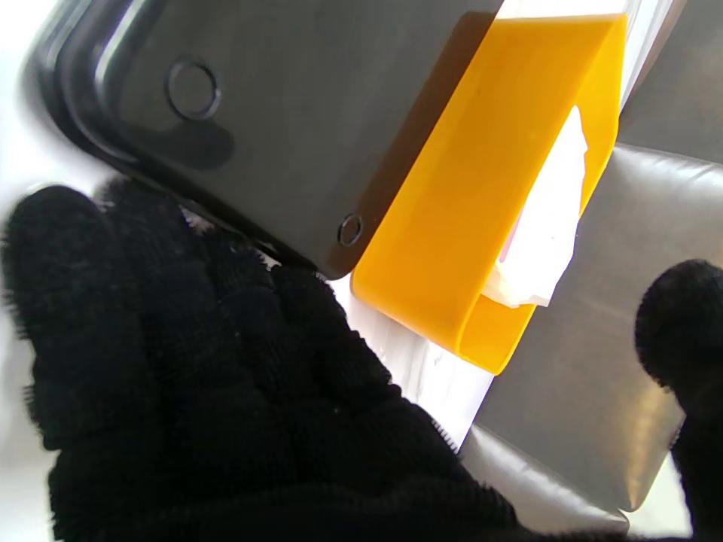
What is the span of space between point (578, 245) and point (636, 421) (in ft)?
0.673

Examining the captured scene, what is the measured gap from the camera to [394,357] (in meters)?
0.274

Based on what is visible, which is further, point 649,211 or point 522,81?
point 649,211

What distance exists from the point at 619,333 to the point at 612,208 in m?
0.150

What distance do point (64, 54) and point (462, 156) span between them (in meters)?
0.148

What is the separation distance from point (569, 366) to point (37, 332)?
0.524m

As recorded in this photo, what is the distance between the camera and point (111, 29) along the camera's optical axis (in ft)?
0.256

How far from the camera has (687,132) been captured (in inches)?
19.50

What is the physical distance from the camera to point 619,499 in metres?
0.434

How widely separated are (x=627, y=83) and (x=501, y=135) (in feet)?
1.475

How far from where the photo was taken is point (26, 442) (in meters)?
0.107

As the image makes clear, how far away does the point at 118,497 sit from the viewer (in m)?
0.066

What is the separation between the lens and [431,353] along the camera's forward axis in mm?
328

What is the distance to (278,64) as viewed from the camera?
4.23 inches

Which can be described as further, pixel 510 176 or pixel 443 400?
pixel 443 400

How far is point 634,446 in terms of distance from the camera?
439 millimetres

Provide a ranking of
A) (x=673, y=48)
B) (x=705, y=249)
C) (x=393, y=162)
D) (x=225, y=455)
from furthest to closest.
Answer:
(x=673, y=48) → (x=705, y=249) → (x=393, y=162) → (x=225, y=455)

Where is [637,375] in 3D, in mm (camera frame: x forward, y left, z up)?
(454, -292, -111)

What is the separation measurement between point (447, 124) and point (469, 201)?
43 mm

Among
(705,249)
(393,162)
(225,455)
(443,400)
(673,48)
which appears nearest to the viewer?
(225,455)

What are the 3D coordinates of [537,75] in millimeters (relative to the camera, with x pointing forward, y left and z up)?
(180, -74, 83)

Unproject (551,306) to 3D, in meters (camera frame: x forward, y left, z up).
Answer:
(0.519, -0.232, -0.044)

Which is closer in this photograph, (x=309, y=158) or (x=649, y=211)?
(x=309, y=158)
